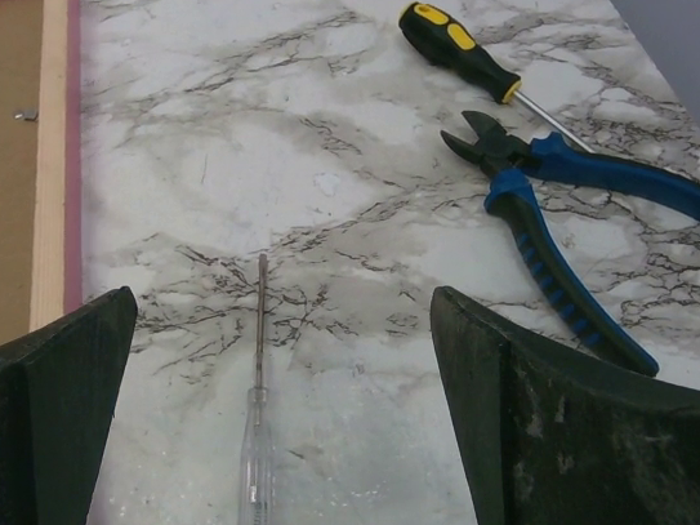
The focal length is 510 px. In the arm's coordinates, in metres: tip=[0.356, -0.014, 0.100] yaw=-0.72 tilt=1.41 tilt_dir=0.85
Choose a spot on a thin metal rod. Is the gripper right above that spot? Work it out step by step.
Thin metal rod: at (520, 96)
Spot straight below the gripper: (293, 380)
Gap right in the image ≈ 0.132 m
Gap up in the image ≈ 0.156 m
Image right, in the arm's axes = (cos(yaw), sin(yaw)) = (cos(-0.72), sin(-0.72)) = (0.752, -0.659)
Image up, in the arm's axes = (-sin(yaw), cos(yaw)) = (0.659, 0.752)
Move = gap right × image right + gap up × image up = 0.132 × (0.752, -0.659) + 0.156 × (0.659, 0.752) = (0.202, 0.030) m
Target = tip + move = (0.356, -0.014) + (0.202, 0.030) = (0.558, 0.016) m
Length of the move = √(0.202² + 0.030²) = 0.204 m
Lined up (within 0.02 m)? 0.204 ≥ 0.02, so no
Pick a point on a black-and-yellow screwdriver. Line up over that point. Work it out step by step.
Black-and-yellow screwdriver: at (442, 40)
Spot straight below the gripper: (293, 380)
Gap right in the image ≈ 0.090 m
Gap up in the image ≈ 0.188 m
Image right, in the arm's axes = (cos(yaw), sin(yaw)) = (cos(-0.72), sin(-0.72)) = (0.752, -0.659)
Image up, in the arm's axes = (-sin(yaw), cos(yaw)) = (0.659, 0.752)
Move = gap right × image right + gap up × image up = 0.090 × (0.752, -0.659) + 0.188 × (0.659, 0.752) = (0.192, 0.082) m
Target = tip + move = (0.356, -0.014) + (0.192, 0.082) = (0.548, 0.068) m
Length of the move = √(0.192² + 0.082²) = 0.209 m
Lined up before the move (within 0.02 m)? 0.209 ≥ 0.02, so no
